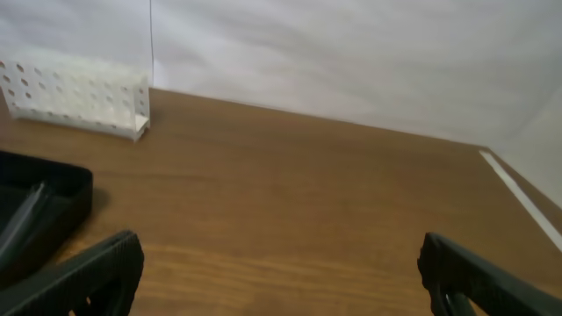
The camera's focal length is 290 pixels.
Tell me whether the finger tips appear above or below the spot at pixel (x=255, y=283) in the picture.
above

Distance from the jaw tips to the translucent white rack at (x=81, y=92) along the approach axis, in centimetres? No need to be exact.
32

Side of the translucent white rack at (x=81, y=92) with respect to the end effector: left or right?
left

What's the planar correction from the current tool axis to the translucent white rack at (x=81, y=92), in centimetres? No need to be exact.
left by 28 and down by 3

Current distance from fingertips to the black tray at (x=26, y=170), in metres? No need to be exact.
0.33

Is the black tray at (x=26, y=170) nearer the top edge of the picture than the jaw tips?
yes

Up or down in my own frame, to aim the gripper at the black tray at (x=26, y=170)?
down

